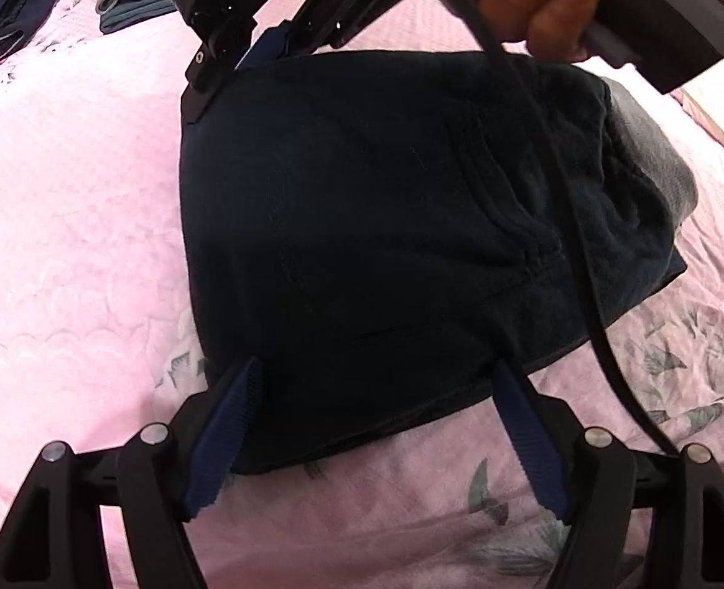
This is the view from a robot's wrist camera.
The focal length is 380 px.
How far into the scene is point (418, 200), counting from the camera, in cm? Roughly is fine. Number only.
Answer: 13
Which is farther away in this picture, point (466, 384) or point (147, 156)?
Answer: point (147, 156)
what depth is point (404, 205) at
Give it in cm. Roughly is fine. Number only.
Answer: 13
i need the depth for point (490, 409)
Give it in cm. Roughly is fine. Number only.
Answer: 14
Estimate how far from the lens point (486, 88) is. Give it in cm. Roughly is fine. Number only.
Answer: 14
